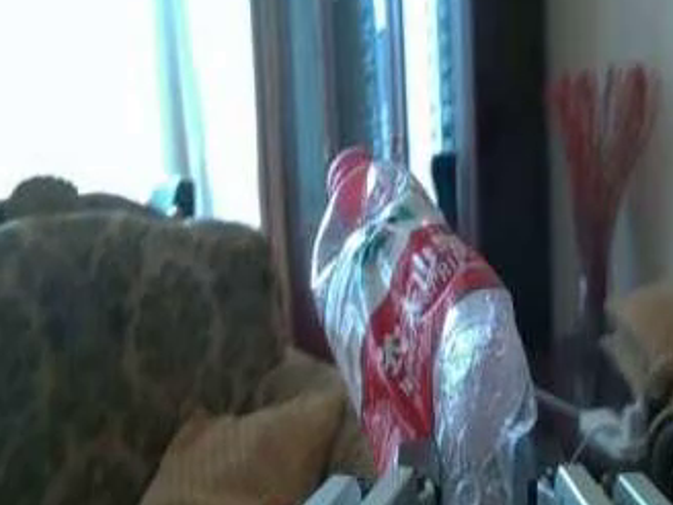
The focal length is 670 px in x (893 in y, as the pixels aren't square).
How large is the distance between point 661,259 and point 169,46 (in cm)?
244.7

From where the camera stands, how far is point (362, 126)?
300.8cm

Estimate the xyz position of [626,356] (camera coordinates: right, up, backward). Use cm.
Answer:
(83.7, -22.4, -182.5)

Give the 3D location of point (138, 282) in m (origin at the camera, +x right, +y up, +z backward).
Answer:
(-0.426, -0.048, -1.538)

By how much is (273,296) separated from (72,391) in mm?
484

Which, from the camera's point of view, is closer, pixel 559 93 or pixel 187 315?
pixel 187 315

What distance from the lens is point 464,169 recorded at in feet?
7.85

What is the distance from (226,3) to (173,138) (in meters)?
0.60

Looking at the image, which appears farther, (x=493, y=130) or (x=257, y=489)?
(x=493, y=130)

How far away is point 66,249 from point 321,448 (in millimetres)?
623

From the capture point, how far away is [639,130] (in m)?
2.14

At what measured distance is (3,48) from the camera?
10.909ft

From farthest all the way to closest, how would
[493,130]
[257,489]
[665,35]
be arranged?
[493,130]
[665,35]
[257,489]

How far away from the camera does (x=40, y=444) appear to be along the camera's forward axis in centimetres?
138.8

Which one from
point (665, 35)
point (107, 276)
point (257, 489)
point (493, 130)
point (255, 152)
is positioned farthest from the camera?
point (255, 152)

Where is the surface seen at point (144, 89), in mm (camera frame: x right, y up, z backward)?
(-956, 626, -3544)

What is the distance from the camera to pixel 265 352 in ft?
5.52

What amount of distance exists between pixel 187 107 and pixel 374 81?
3.568 feet

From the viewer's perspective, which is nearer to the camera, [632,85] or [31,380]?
[31,380]

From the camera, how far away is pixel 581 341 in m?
2.20

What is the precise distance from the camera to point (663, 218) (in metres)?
2.15

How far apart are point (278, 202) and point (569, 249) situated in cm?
168.7

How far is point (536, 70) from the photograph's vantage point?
2.50 meters
